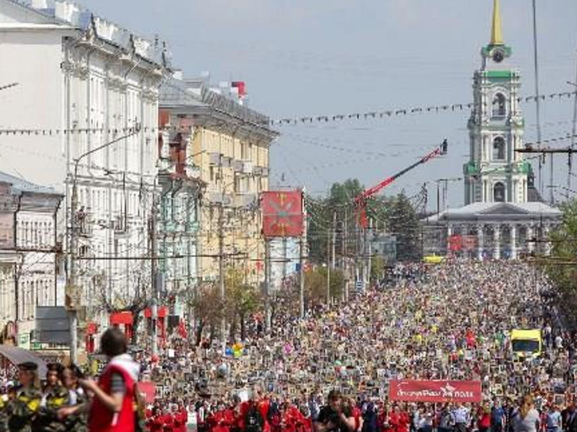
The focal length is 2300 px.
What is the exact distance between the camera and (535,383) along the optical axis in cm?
7427

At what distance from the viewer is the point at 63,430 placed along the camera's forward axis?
819 inches

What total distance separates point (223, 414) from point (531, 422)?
21.2m

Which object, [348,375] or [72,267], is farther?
[348,375]

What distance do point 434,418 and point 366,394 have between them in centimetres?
1034

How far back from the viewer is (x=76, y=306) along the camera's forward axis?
189ft

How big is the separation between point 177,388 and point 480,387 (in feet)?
37.8

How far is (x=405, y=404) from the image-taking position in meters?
58.5

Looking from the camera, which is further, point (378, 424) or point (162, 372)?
point (162, 372)

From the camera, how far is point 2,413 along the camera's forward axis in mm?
21153

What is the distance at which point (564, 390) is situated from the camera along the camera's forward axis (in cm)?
6852

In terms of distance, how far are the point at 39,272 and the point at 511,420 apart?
3142 centimetres

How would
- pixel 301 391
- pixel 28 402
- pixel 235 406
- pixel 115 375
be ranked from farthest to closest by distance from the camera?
pixel 301 391
pixel 235 406
pixel 28 402
pixel 115 375

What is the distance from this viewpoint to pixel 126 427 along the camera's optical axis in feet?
51.4

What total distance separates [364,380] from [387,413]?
2853 cm

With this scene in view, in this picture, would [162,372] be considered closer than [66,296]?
No

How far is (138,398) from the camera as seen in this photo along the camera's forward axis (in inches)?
716

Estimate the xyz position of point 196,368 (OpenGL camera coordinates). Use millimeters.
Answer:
(-3196, -5303, -79731)

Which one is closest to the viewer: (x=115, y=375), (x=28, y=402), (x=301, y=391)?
(x=115, y=375)

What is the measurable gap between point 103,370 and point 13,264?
198 ft

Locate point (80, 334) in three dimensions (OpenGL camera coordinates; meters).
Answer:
(-5.98, -3.40, -66.18)

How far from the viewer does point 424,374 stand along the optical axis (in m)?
79.8

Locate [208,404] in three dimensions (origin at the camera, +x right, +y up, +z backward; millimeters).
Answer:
(-1929, -4586, -55794)
